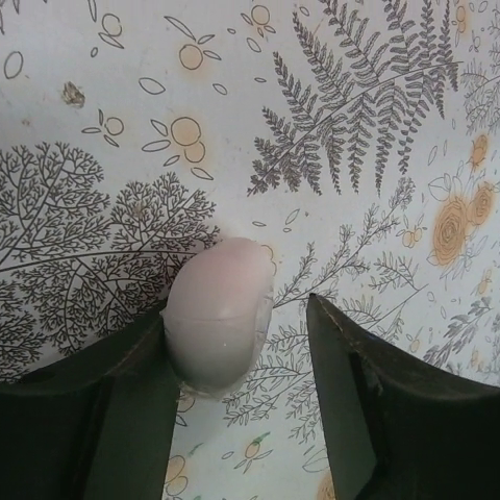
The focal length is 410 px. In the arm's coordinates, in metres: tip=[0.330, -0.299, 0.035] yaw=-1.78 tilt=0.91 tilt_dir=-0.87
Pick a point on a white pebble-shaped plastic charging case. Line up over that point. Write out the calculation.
White pebble-shaped plastic charging case: pixel (216, 315)
Spot straight below the gripper: (222, 292)
Error right in the picture ≈ -0.026 m
Error up in the picture ≈ 0.007 m, ignoring height (the point only appears below the landing spot because of the viewpoint)
Picture right, in the arm's axes = (cos(yaw), sin(yaw)) = (cos(-1.78), sin(-1.78)) = (-0.208, -0.978)
Picture up, in the arm's axes = (-sin(yaw), cos(yaw)) = (0.978, -0.208)
Move = error right × picture right + error up × picture up = -0.026 × (-0.208, -0.978) + 0.007 × (0.978, -0.208) = (0.012, 0.024) m
Goal = tip + move = (0.330, -0.299) + (0.012, 0.024) = (0.342, -0.275) m
Distance to move = √(0.012² + 0.024²) = 0.027 m
Lined up to begin with (within 0.02 m)? 0.027 ≥ 0.02, so no
